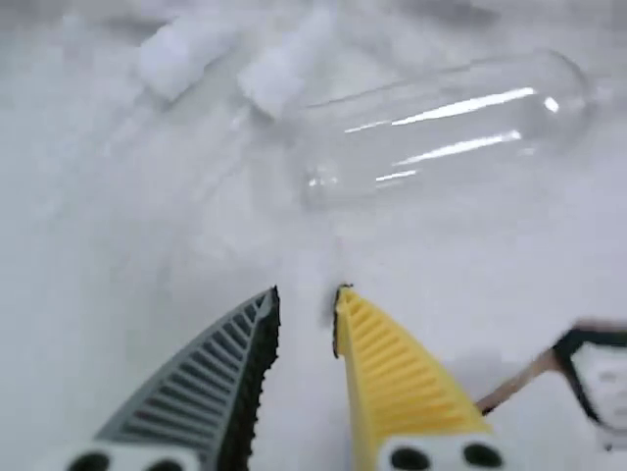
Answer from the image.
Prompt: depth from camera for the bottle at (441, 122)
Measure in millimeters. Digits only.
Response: 180

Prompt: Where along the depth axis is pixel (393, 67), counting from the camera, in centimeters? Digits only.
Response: 18.0

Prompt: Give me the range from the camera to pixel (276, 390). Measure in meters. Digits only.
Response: 0.224

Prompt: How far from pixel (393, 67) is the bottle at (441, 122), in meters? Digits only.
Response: 0.030

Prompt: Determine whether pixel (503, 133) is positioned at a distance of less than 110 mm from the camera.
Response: no

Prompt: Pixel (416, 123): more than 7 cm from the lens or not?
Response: yes

